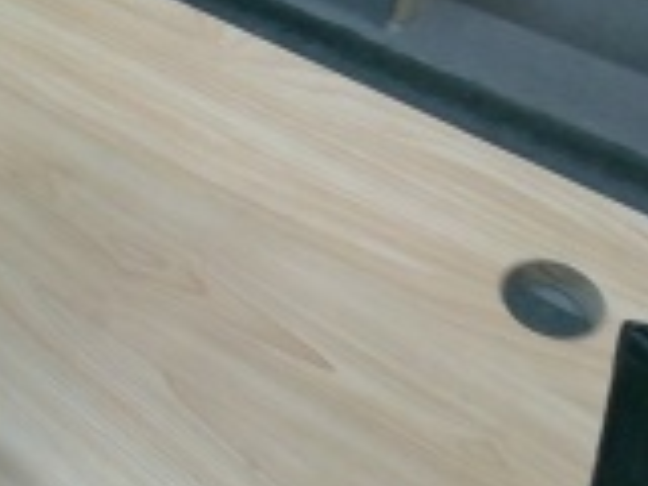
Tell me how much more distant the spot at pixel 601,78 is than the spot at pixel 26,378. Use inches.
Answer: Close to 50.5in.
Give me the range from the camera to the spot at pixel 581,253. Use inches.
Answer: About 18.9in from the camera.
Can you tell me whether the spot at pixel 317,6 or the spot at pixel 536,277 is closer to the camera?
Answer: It looks like the spot at pixel 536,277 is nearer.
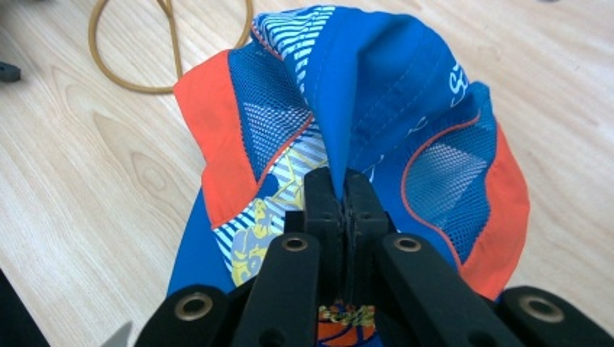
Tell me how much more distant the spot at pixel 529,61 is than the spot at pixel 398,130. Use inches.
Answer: Close to 5.1in.
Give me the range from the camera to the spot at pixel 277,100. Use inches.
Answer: About 6.0in from the camera.
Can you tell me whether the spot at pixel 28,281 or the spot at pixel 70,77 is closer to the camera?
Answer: It looks like the spot at pixel 28,281 is nearer.
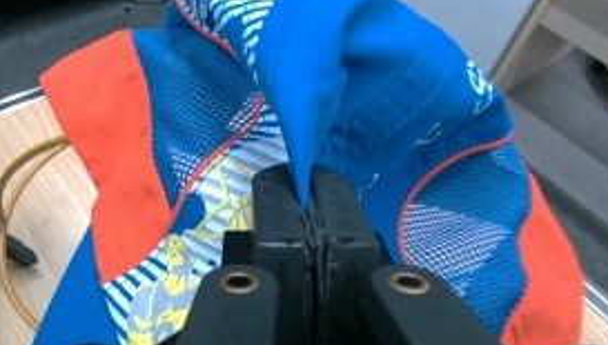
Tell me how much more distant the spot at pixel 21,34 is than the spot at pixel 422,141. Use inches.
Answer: Close to 53.7in.
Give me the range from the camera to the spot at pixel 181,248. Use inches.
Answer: About 5.0in from the camera.
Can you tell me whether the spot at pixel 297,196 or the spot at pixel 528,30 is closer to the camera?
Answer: It looks like the spot at pixel 297,196 is nearer.
